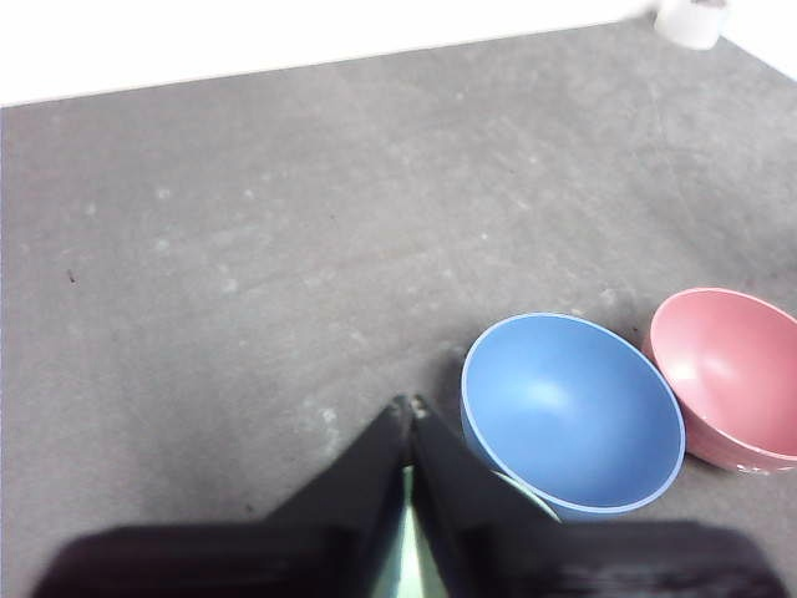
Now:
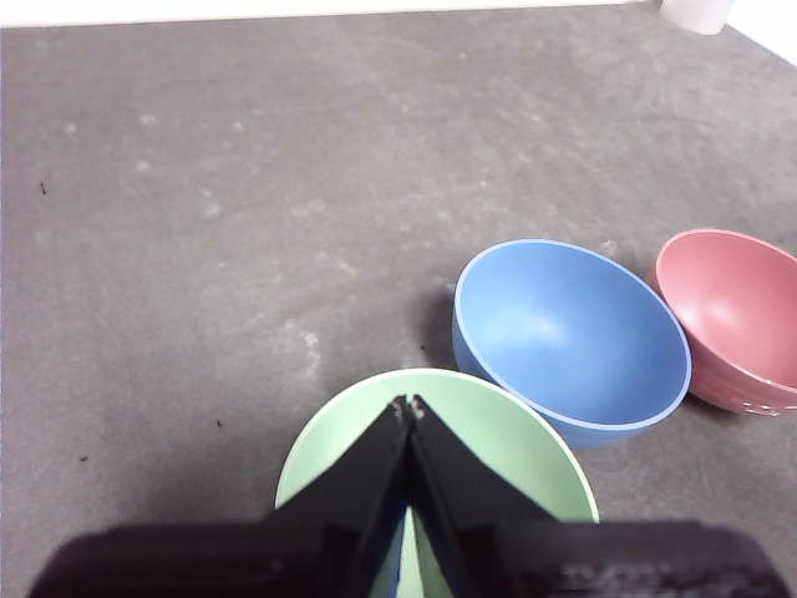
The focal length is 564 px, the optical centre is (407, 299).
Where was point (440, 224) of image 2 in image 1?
[445, 284]
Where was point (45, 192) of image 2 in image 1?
[73, 280]
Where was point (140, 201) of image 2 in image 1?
[162, 282]
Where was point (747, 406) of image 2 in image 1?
[741, 468]
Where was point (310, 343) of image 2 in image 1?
[328, 419]
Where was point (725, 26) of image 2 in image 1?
[720, 38]
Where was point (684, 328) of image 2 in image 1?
[678, 399]
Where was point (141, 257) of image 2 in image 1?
[167, 341]
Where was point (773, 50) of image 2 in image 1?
[770, 61]
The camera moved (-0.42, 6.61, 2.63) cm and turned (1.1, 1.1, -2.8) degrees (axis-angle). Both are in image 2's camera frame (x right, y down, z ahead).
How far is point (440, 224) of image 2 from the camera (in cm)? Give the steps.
Same point in image 1: (445, 284)
Lens distortion: small
With the camera's turn undone = (445, 284) rotated by (-1.1, -1.1, 2.8) degrees = (435, 296)
Shift in y = 296 - 224 = 72 px
Pixels from centre = 296 - 299 = -3 px
Depth = (focal length * move down - pixels from centre * move ahead) / shift = (564 * 6.61 - (-3) * 2.63) / 72 = (3728.04 - (-7.89)) / 72 = 3735.93 / 72 = 51.9 cm
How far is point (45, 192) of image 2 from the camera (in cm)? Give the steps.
Same point in image 1: (73, 280)
Lens distortion: small
With the camera's turn undone = (73, 280) rotated by (-1.1, -1.1, 2.8) degrees = (60, 274)
Shift in y = 274 - 192 = 82 px
Pixels from centre = 274 - 299 = -25 px
Depth = (focal length * move down - pixels from centre * move ahead) / shift = (564 * 6.61 - (-25) * 2.63) / 82 = (3728.04 - (-65.75)) / 82 = 3793.79 / 82 = 46.3 cm
